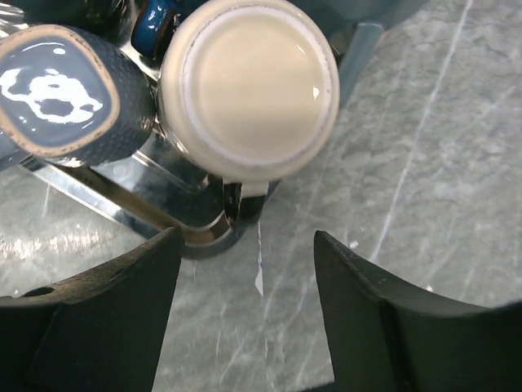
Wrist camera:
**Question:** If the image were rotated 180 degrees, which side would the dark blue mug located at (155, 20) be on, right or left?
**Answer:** Right

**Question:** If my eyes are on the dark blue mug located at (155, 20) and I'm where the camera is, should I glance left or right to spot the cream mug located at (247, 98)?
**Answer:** Right

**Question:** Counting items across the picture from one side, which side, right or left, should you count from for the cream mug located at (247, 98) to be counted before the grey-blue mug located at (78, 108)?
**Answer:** Right

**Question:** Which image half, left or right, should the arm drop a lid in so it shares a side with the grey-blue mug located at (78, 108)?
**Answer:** Left

